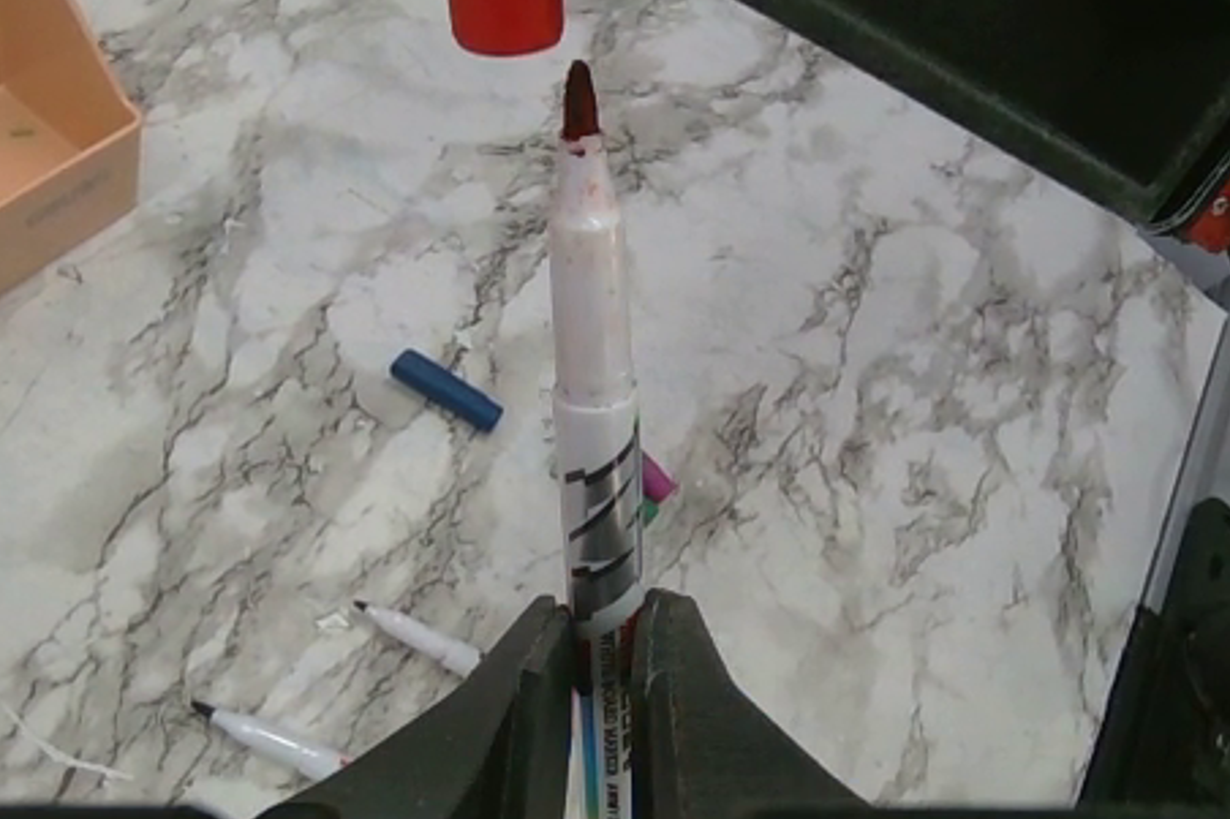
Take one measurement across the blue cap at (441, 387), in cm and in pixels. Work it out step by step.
True span: about 4.1 cm
Endpoints: (398, 359), (496, 423)
Apparent span = sqrt((496 - 398)^2 + (423 - 359)^2) = 117 px
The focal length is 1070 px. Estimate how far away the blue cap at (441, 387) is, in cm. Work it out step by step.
Distance from the camera = focal length * true span / apparent span = 1070 * 4.1 / 117 = 37.5 cm
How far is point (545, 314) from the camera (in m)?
0.423
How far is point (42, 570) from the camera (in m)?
0.307
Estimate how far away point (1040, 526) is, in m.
0.497
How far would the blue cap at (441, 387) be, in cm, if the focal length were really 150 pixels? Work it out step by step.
Distance from the camera = focal length * true span / apparent span = 150 * 4.1 / 117 = 5.3 cm
